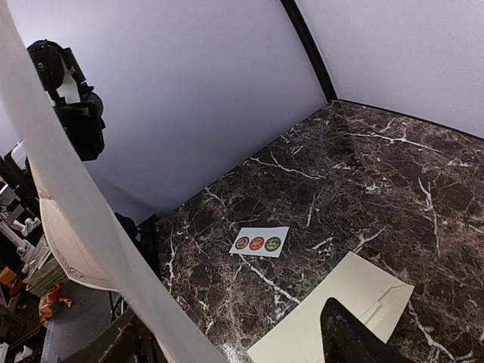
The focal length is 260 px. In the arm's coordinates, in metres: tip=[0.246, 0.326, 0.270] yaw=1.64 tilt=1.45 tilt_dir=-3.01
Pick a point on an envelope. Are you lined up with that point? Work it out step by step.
Envelope: pixel (375, 296)
Spot straight below the gripper: below the picture
Error right in the picture: about 0.079 m
Error up in the picture: about 0.109 m
Picture right, in the arm's axes = (cos(yaw), sin(yaw)) = (cos(1.64), sin(1.64)) = (-0.069, 0.998)
Picture up, in the arm's axes = (-sin(yaw), cos(yaw)) = (-0.998, -0.069)
Move = error right * picture right + error up * picture up = 0.079 * (-0.069, 0.998) + 0.109 * (-0.998, -0.069) = (-0.114, 0.071) m
Goal = tip + move = (0.246, 0.326) + (-0.114, 0.071) = (0.132, 0.397) m
Length of the move = sqrt((-0.114)^2 + 0.071^2) = 0.134 m
Lined up (within 0.02 m)? 0.134 >= 0.02, so no
